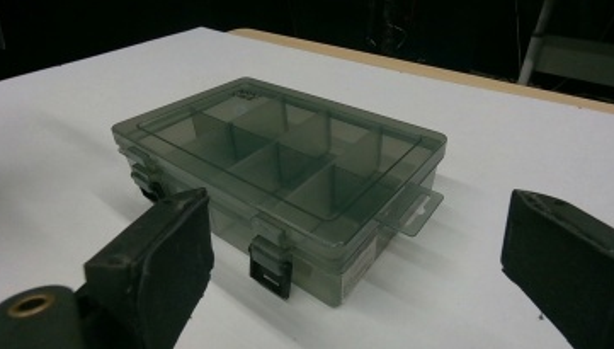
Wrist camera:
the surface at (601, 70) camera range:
1.34 meters.
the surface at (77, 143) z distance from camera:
0.35 meters.
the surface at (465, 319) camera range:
0.19 meters.
